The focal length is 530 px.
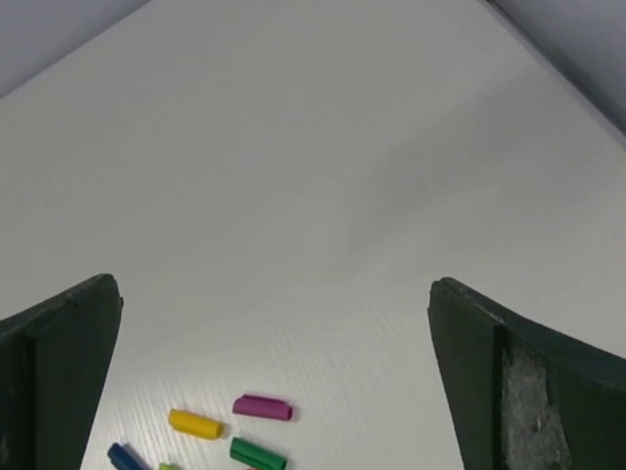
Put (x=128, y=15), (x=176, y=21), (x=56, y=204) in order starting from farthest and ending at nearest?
(x=128, y=15)
(x=176, y=21)
(x=56, y=204)

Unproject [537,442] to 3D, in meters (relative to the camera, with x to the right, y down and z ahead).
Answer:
(0.036, 0.033, 0.085)

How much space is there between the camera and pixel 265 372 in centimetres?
38.4

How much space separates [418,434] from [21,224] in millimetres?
423

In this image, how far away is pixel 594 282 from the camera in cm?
34.4

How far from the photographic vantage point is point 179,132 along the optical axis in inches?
19.55

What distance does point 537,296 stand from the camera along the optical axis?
0.351 meters

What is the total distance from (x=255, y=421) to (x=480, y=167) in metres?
0.249

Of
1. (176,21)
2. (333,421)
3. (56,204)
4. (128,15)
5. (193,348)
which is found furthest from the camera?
(128,15)

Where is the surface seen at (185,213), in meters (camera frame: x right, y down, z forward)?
(-0.112, -0.019, 0.458)

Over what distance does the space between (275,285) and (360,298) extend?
0.224 ft

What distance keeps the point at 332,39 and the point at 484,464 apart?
1.440 feet

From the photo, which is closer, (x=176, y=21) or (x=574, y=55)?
(x=574, y=55)

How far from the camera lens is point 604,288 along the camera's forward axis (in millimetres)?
341

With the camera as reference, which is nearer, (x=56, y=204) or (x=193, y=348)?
(x=193, y=348)

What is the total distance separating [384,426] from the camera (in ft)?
1.141

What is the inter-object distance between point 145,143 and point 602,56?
15.71 inches

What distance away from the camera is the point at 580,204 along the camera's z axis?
14.36 inches

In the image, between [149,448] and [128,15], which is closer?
[149,448]

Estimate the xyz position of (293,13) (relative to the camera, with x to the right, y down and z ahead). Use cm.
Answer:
(-1.9, -21.8, 51.0)

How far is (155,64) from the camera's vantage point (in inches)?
21.36

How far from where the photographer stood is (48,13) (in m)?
0.555

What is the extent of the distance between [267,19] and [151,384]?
0.361m
